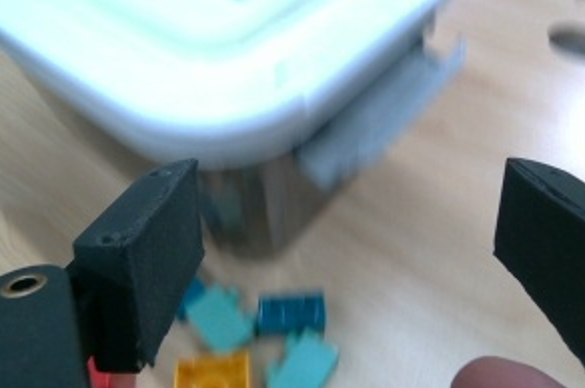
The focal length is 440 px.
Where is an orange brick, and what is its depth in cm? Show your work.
Pixel: (213, 381)
Opposite edges: (175, 374), (251, 374)
Span in pixels = 251 − 175 = 76 px
Physical span ≈ 3.3 cm
Depth = focal length × physical span / span in pixels = 440 × 3.3 / 76 = 19.1 cm
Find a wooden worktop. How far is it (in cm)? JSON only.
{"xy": [509, 121], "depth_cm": 31.1}
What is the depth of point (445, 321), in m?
0.220
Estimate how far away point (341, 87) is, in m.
0.154
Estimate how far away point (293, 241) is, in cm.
24.5
